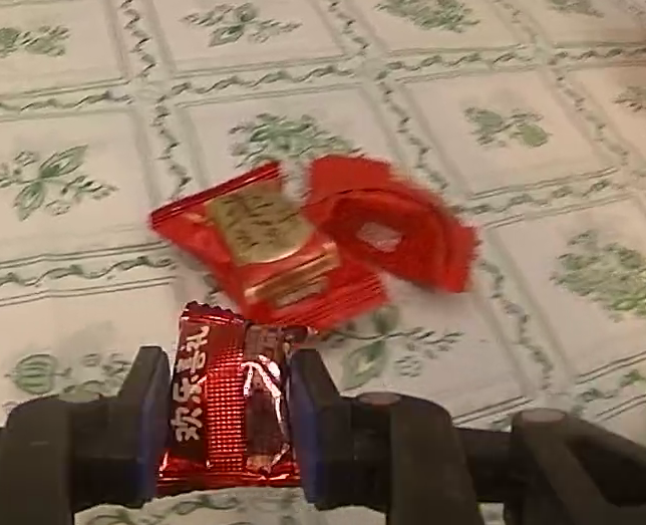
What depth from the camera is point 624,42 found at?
0.393 m

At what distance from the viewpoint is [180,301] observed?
239mm

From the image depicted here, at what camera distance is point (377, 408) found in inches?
4.15

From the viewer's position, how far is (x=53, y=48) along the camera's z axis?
30.4cm

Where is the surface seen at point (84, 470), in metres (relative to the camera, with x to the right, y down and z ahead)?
(-0.030, 0.027, 0.090)

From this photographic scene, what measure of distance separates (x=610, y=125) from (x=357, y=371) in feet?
0.633

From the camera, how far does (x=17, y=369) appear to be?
0.692 feet

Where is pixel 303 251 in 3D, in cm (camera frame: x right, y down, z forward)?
(-0.6, -0.3, 22.3)

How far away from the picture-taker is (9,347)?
21.5 cm

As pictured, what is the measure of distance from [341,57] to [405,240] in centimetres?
11.7

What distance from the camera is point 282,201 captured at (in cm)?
23.5

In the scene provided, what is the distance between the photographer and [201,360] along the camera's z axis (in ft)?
0.496

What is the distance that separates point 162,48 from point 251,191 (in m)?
0.116

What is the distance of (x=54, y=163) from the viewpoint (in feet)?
0.872

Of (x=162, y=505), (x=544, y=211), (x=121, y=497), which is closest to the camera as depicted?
(x=121, y=497)

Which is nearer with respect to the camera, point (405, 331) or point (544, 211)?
point (405, 331)

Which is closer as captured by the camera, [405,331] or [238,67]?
[405,331]

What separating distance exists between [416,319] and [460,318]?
0.053 feet

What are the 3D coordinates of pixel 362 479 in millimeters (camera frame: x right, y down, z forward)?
(6, 30, 101)

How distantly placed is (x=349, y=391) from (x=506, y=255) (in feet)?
0.288

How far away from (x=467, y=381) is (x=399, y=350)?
2.5cm

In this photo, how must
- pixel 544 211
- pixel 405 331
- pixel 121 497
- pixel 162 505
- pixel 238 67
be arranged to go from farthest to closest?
pixel 238 67 → pixel 544 211 → pixel 405 331 → pixel 162 505 → pixel 121 497

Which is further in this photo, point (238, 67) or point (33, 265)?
point (238, 67)
